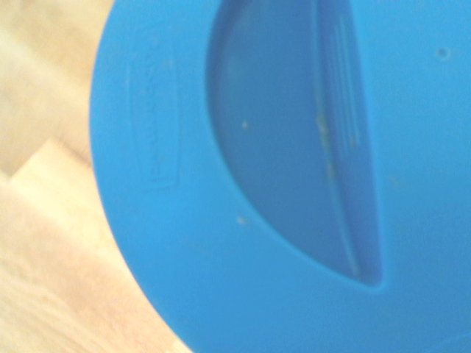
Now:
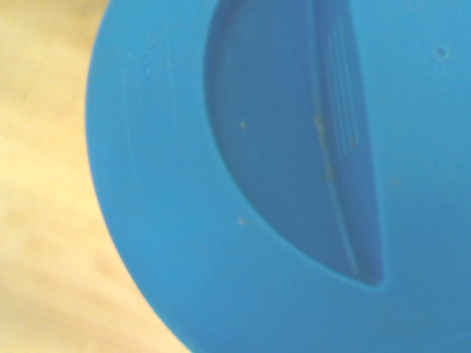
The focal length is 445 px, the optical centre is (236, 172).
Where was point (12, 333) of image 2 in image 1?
out of view
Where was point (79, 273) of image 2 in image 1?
out of view
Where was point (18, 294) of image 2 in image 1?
out of view
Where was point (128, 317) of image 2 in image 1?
out of view
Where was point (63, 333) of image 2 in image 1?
out of view
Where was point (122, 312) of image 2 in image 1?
out of view
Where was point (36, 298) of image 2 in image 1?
out of view
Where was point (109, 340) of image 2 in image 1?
out of view
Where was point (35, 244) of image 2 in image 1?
out of view
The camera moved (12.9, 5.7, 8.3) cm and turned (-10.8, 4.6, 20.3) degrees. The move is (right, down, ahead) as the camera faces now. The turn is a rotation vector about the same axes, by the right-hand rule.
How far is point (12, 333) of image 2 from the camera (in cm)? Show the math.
In image 1: out of view, so can't triangulate
Depth by eye ≈ 32.3 cm
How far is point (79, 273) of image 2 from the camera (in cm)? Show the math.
In image 1: out of view, so can't triangulate
Depth by eye ≈ 32.8 cm
